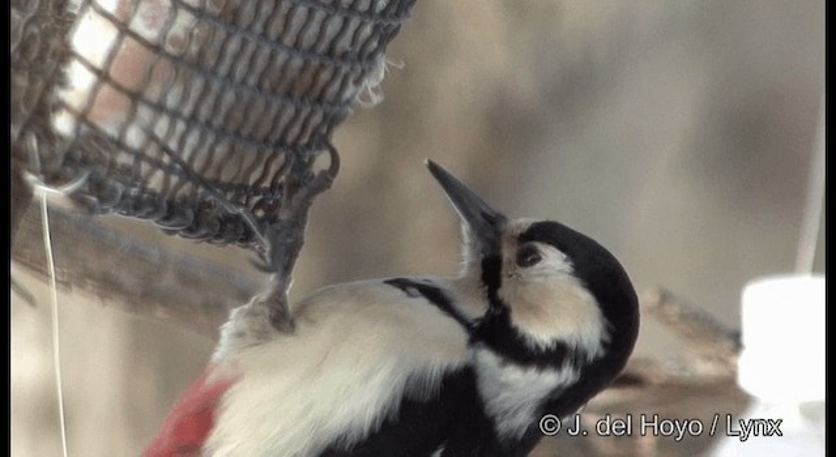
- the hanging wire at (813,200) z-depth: 35.0 cm
